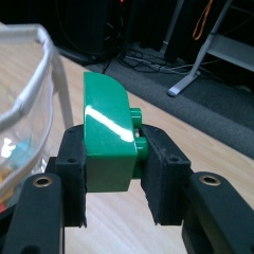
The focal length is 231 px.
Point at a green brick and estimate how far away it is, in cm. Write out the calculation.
Position in the image: (107, 138)
Endpoints: (84, 132), (133, 132)
Apparent span = 133 - 84 = 49 px
Physical span ~ 1.9 cm
Depth = focal length * physical span / apparent span = 231 * 1.9 / 49 = 9.0 cm
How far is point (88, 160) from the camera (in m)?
0.08
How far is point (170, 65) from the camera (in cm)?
195.5
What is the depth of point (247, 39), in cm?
159.1
